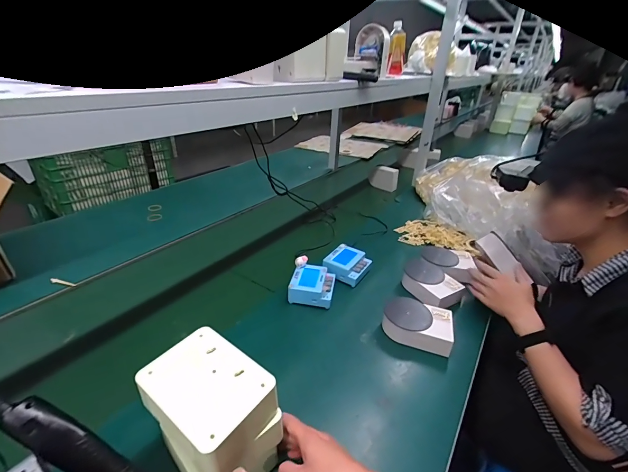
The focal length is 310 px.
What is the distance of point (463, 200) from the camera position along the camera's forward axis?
1.10 m

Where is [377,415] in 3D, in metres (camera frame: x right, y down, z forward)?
(0.105, 0.296, 0.518)

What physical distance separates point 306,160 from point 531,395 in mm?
1381

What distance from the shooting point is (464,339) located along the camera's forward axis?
649 mm

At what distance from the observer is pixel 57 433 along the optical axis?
0.33 meters

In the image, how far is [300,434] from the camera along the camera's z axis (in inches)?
15.30

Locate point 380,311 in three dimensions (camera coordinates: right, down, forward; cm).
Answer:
(15.4, 17.3, 72.2)

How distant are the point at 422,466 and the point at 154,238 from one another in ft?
3.34

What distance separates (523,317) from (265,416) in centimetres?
53.5

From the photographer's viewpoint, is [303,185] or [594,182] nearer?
[594,182]

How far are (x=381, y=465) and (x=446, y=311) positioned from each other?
1.062 ft

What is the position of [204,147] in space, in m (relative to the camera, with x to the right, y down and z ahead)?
(-0.862, -0.695, 2.477)

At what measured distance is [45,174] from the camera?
64.12 inches

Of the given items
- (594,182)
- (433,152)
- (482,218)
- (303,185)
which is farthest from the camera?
(433,152)

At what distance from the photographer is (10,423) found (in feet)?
1.03

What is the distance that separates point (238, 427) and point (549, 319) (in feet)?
2.44

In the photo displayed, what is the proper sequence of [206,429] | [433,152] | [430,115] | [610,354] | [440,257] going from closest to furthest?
[206,429]
[610,354]
[440,257]
[430,115]
[433,152]

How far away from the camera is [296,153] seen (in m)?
1.79

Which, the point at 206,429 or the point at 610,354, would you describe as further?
the point at 610,354

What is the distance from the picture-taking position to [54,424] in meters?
0.33

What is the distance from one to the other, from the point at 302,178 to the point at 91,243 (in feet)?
2.92

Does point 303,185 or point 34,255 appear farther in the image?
point 303,185

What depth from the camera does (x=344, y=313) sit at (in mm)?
716
